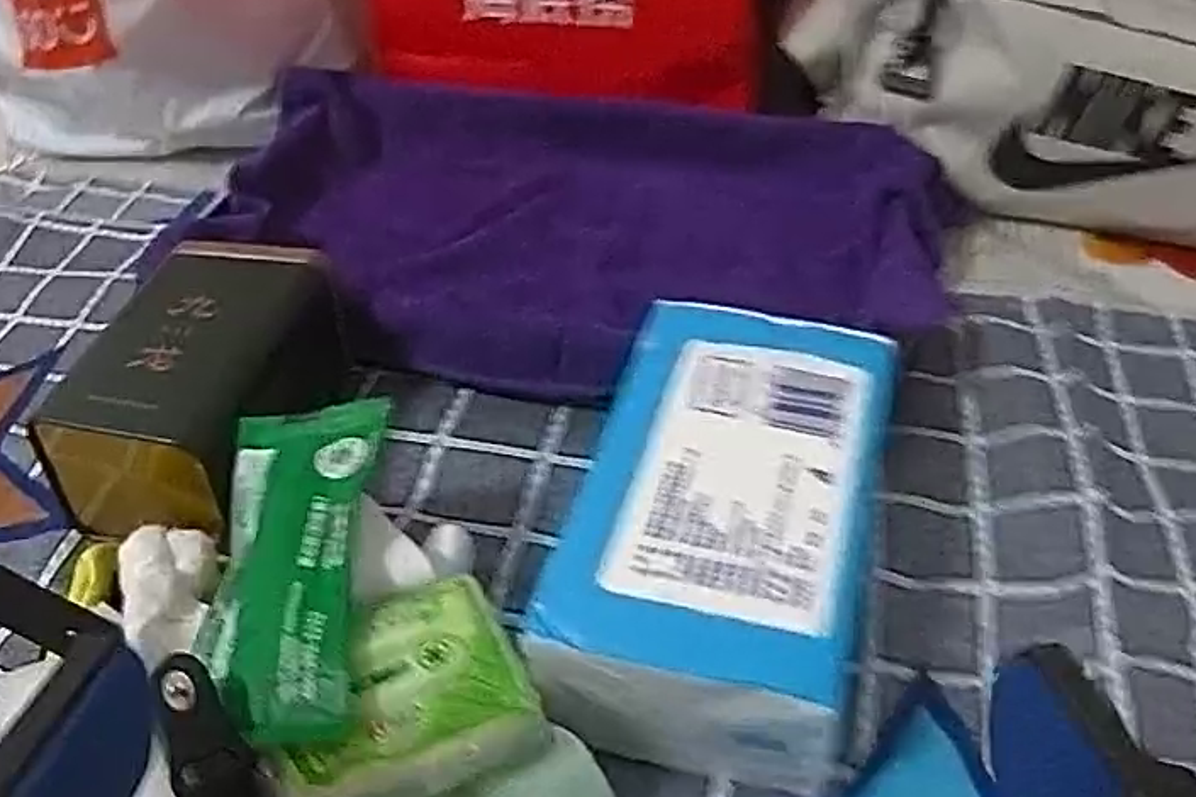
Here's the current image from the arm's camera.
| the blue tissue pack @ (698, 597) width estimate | 8.8 cm. |
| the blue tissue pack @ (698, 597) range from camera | 28.0 cm. |
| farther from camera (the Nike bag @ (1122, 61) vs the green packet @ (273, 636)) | The Nike bag. |
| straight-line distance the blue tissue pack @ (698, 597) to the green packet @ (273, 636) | 11.8 cm. |
